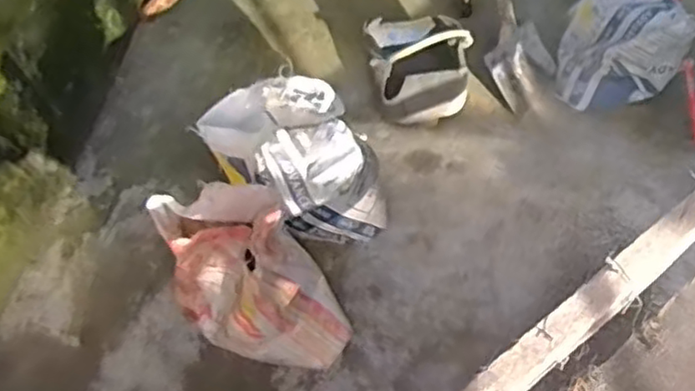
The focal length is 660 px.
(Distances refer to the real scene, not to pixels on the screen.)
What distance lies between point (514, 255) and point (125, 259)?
0.982 m

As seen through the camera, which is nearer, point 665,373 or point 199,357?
point 665,373

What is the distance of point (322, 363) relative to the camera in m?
1.564

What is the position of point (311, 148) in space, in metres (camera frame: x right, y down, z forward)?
(-0.066, -0.101, 1.545)

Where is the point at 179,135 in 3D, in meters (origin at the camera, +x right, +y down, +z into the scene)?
(-0.461, -0.165, 2.108)

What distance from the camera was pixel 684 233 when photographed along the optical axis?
76.3cm

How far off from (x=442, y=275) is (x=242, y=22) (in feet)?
3.642

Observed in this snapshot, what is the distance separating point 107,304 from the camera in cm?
177.9

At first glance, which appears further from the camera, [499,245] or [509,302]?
[499,245]

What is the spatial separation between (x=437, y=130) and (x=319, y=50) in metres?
0.540

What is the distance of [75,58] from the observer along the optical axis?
2.032m

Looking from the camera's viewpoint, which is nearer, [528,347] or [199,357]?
[528,347]

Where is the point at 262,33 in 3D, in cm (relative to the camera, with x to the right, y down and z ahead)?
(-23.5, -49.9, 222.3)

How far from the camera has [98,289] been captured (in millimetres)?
1794

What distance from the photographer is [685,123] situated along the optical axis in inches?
73.25

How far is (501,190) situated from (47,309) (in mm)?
1182

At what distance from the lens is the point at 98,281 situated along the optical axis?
180.3cm

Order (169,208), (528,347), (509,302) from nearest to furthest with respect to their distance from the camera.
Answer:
(528,347) → (169,208) → (509,302)

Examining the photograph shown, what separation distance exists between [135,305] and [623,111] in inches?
57.85

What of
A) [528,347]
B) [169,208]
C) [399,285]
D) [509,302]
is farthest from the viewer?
[399,285]

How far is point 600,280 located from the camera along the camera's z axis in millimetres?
748

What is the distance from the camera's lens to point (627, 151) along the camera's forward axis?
185.3cm

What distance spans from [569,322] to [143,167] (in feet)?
5.004
